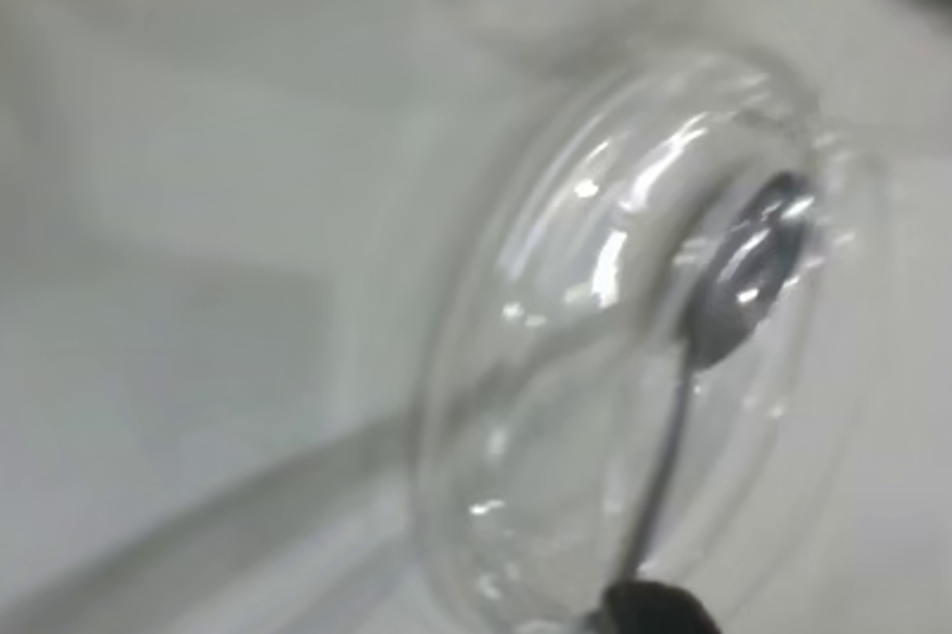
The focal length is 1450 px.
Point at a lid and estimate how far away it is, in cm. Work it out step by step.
Location: (551, 362)
Edges: (488, 626), (757, 54)
Span in pixels = sqrt((757 - 488)^2 + (626 - 54)^2) = 632 px
Real span: about 10.0 cm
Distance = focal length * real span / span in pixels = 1450 * 10.0 / 632 = 22.9 cm
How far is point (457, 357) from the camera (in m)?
0.196
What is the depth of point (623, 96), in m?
0.207
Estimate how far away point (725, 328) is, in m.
0.250
